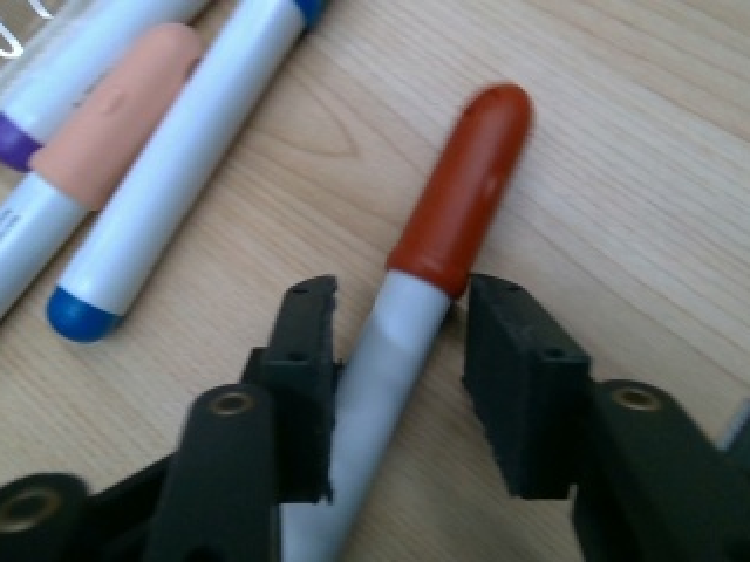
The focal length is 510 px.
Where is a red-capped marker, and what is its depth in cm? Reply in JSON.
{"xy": [455, 200], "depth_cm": 10.7}
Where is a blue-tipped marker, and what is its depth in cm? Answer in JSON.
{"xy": [179, 165], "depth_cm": 11.0}
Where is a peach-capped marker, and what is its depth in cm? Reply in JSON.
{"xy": [113, 115], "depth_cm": 11.2}
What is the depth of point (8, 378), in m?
0.119
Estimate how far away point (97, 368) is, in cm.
11.8
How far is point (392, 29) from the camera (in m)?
0.127
